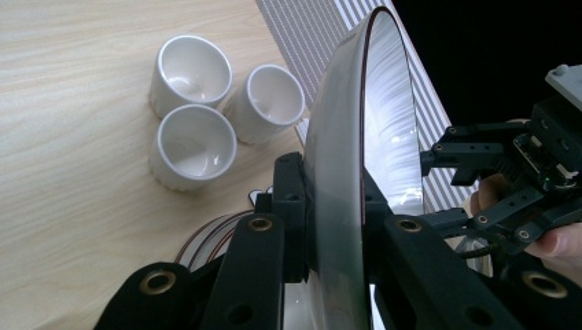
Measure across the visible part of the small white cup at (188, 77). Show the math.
Actual size ≈ 6.4 cm
Edges: (153, 77), (231, 77)
Apparent size = 231 − 153 = 78 px
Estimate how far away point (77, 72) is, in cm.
26.3
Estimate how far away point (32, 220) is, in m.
0.223
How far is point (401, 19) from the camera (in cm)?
57.5
